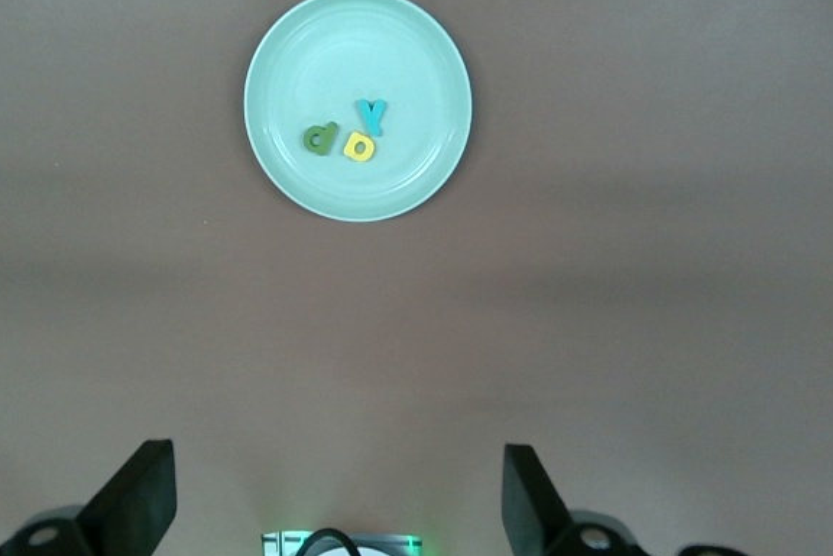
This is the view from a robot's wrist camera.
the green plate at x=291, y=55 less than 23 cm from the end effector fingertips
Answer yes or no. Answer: no
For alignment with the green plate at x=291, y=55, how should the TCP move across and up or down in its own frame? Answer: 6.4 cm left; 19.2 cm up
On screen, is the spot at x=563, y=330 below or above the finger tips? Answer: above
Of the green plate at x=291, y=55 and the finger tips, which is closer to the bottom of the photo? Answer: the finger tips
